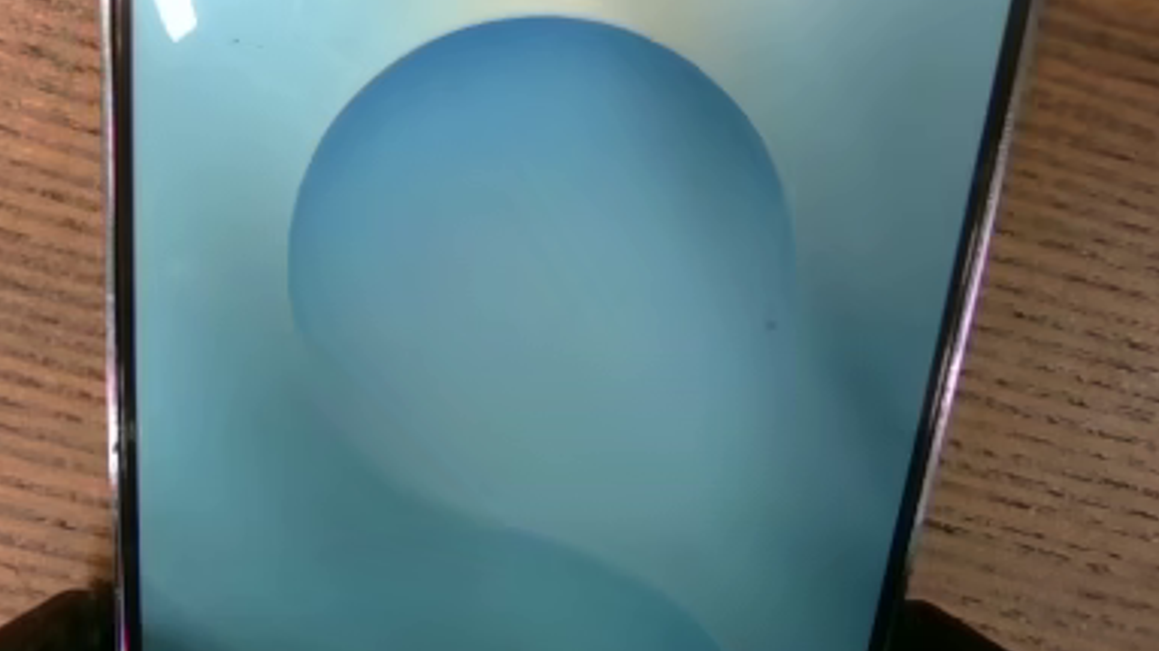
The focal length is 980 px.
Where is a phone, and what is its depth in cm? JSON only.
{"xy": [570, 13], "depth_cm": 7.8}
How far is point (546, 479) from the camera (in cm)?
8.8
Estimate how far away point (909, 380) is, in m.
0.09
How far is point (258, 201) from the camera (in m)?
0.08
